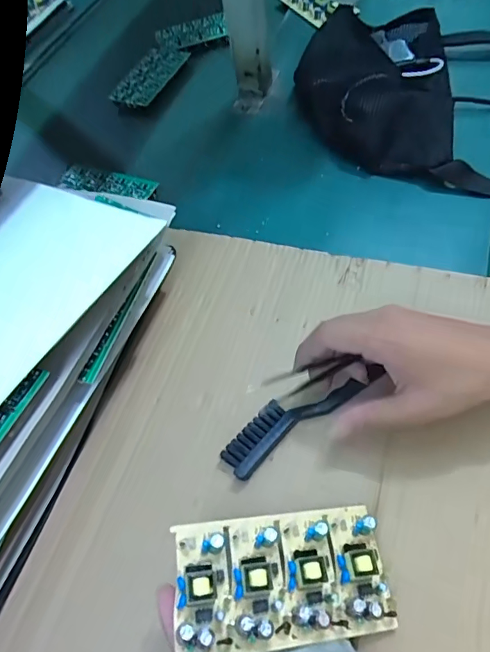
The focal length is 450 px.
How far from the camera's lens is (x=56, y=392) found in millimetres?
331

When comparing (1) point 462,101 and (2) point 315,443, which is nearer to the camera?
(2) point 315,443

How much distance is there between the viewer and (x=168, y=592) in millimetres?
279

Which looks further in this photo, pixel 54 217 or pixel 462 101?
pixel 462 101

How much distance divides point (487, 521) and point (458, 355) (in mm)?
125

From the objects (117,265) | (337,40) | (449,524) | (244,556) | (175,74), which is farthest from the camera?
(175,74)

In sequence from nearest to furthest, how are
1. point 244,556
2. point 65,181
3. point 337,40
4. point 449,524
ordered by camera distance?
point 244,556 < point 449,524 < point 337,40 < point 65,181

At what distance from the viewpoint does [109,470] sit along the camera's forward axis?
375 millimetres

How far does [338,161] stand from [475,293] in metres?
0.21

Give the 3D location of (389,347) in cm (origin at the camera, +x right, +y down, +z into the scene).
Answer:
(9.8, 1.5, 30.9)

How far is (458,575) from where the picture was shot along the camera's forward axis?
0.32 m

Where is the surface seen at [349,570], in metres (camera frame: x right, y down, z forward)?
(0.066, 0.154, 0.286)

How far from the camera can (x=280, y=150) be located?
0.54 meters

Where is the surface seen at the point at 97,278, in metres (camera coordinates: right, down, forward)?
(-0.121, -0.039, 0.373)

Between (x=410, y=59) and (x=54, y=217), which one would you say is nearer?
(x=54, y=217)

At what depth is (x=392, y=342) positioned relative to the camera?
308 mm

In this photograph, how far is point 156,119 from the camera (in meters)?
0.62

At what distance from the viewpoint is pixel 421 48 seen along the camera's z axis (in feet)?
1.94

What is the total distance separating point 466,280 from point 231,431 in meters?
0.25

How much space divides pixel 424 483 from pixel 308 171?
0.36m

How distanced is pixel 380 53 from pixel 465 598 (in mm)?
545

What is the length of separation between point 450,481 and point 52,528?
1.002 ft

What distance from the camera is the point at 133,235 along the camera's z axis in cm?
37.2
